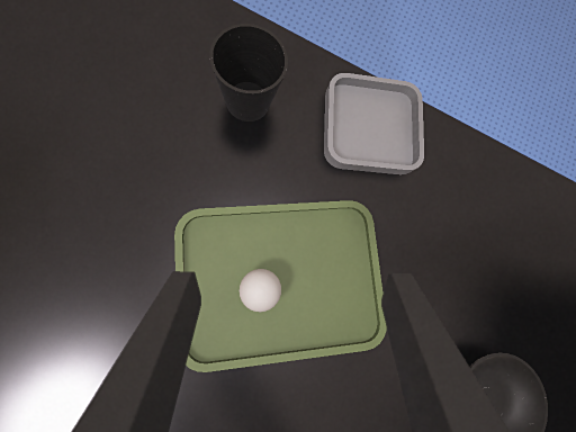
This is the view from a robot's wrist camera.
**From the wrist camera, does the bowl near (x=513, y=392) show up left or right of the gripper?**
Right

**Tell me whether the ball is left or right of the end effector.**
Left

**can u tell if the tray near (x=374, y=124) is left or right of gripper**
Right

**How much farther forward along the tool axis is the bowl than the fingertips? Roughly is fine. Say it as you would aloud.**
Ten centimetres

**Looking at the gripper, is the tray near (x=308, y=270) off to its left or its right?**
Right

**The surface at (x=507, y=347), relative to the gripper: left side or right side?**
Right

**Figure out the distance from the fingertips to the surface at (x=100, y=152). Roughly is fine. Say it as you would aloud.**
Thirty-three centimetres

